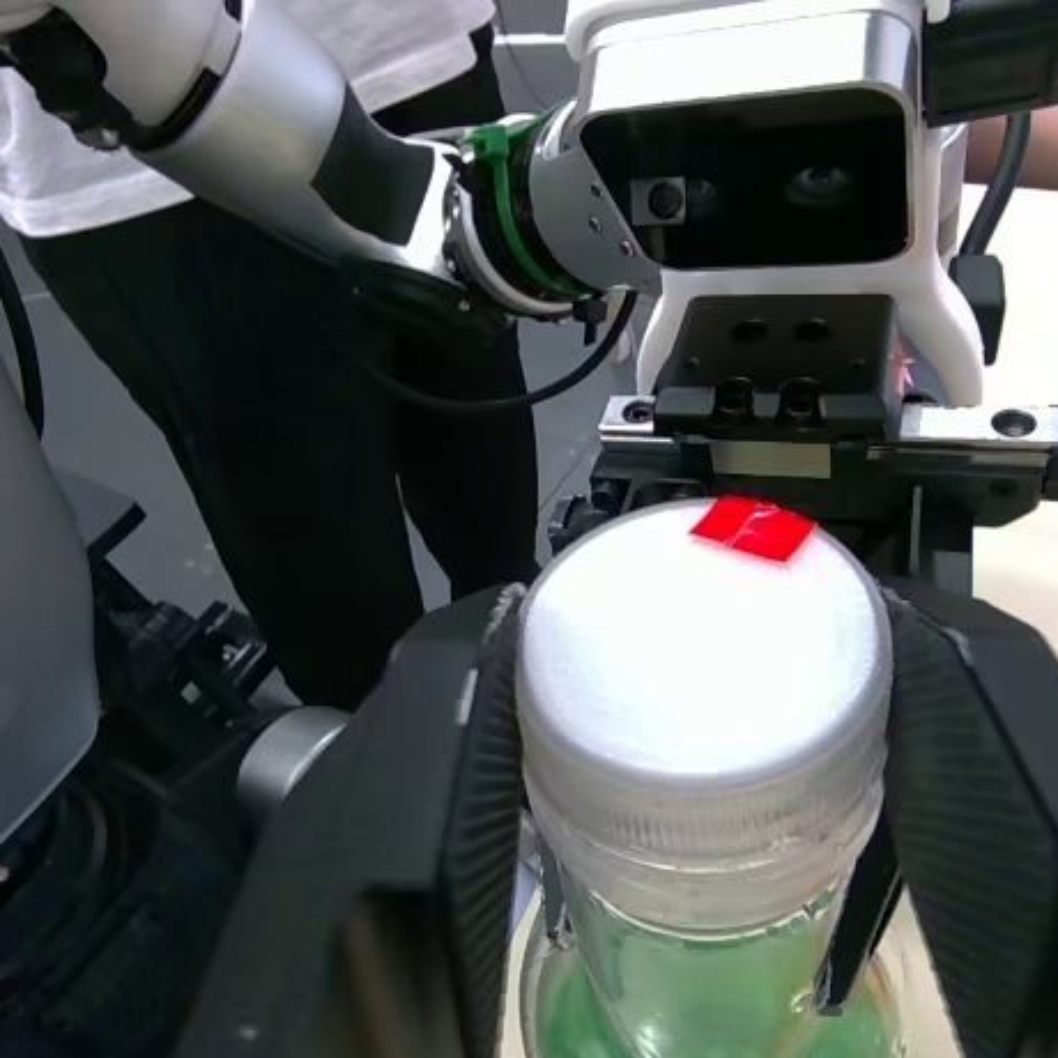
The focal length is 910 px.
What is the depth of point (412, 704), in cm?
7.3
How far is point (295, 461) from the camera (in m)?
0.609
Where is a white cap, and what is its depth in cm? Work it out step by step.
Position in the image: (702, 684)
Opposite edges: (684, 925), (715, 545)
Size in the image = √((715 − 684)² + (925 − 545)²) = 381 px
Physical size ≈ 3.8 cm
Depth = focal length × physical size ÷ size in the image = 910 × 3.8 ÷ 381 = 9.1 cm
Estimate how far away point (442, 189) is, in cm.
31.3
